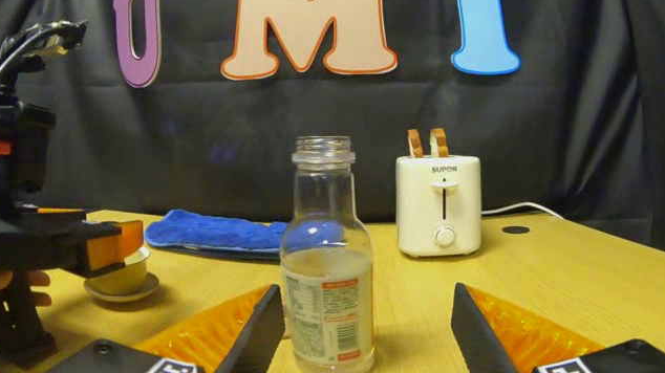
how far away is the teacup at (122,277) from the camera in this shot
311 mm

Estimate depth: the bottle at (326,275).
208 mm

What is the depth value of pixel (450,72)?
664 mm

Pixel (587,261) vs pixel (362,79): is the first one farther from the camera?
No

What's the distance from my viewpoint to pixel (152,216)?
779 mm

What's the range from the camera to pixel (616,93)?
597 mm

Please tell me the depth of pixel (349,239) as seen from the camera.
217 mm

